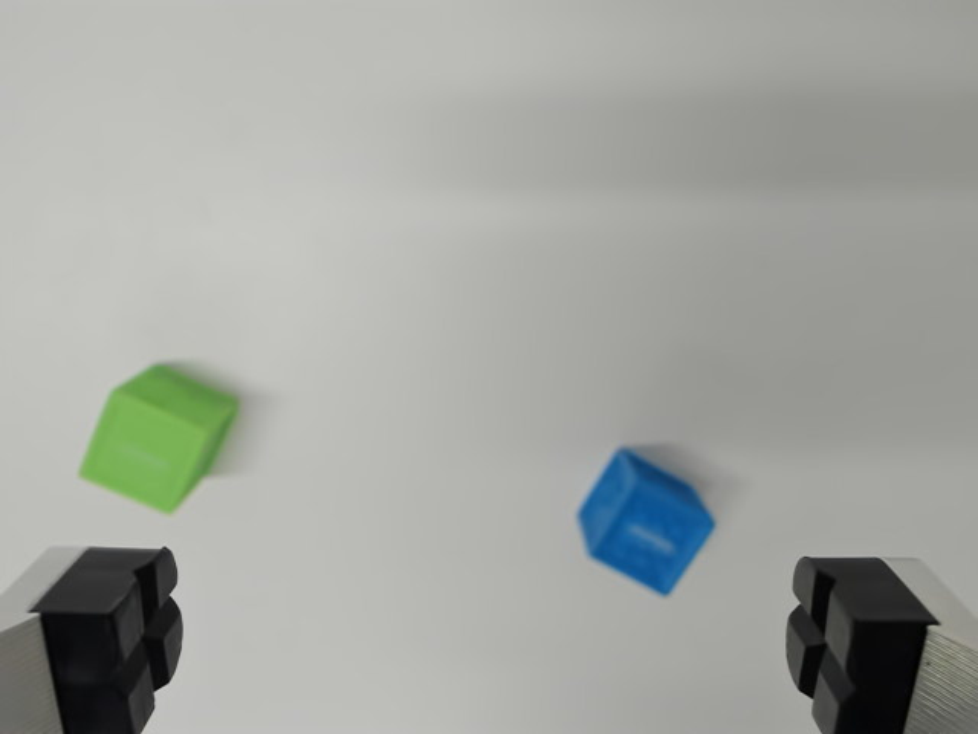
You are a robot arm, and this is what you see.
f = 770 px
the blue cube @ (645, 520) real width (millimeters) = 72
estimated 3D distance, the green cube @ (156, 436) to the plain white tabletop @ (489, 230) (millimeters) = 212
